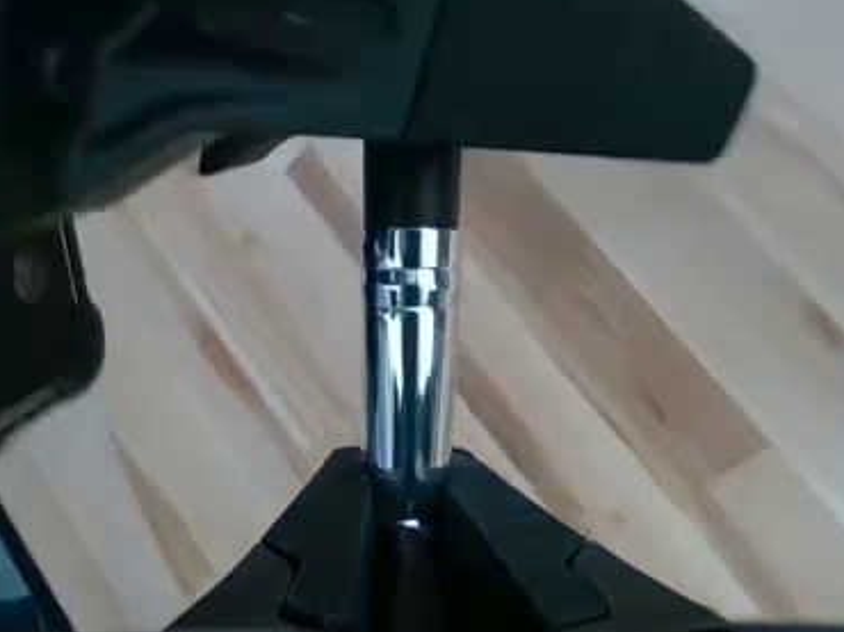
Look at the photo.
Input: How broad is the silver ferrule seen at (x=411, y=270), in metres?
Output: I'd say 0.011 metres.
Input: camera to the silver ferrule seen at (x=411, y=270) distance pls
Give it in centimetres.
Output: 9.2 centimetres or so.
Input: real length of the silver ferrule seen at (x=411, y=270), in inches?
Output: It measures roughly 1.4 inches.
